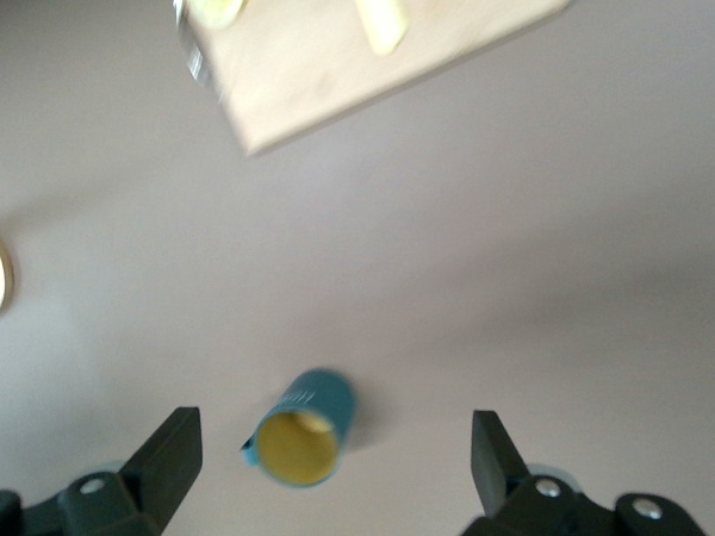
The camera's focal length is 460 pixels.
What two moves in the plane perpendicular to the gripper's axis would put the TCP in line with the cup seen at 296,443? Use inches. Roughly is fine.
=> The gripper should go 2 in left and 7 in down.
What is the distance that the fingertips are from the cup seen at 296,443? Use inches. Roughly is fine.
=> Distance is 13 in.
